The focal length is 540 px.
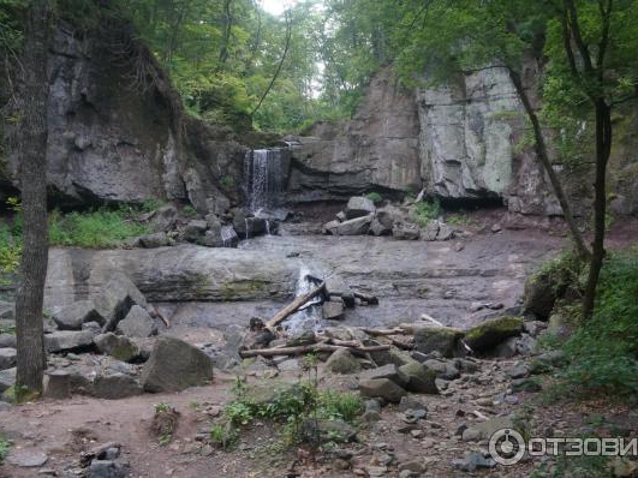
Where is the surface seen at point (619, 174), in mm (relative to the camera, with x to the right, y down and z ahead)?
(8448, -1810, 15264)

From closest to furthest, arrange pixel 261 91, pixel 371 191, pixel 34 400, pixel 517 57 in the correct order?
pixel 34 400, pixel 517 57, pixel 371 191, pixel 261 91

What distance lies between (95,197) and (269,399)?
14802mm

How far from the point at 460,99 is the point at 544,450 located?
1796cm

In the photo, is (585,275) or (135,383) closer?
(135,383)

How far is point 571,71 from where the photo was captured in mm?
6110

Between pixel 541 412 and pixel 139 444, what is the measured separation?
429 centimetres

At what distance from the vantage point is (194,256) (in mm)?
15643

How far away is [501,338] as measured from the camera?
9.80 meters

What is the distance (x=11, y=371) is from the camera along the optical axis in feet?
25.0

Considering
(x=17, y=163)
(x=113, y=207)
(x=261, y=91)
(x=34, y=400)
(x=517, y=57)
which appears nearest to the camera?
(x=34, y=400)

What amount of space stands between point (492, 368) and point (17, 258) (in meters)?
12.3

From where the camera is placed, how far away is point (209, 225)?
63.4ft

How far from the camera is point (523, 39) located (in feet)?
28.0

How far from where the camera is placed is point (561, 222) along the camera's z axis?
17.4 m

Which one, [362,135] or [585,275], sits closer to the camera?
[585,275]

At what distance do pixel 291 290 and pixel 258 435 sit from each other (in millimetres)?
9250

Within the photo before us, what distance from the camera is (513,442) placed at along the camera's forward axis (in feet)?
16.2

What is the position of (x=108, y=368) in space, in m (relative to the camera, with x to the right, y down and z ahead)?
(-3.40, 2.09, 8.58)

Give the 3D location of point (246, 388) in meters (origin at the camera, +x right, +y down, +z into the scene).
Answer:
(-0.90, 1.87, 6.67)

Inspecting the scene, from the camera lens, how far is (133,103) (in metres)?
20.0

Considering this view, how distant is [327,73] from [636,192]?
25.8 m

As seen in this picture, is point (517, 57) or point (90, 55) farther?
point (90, 55)
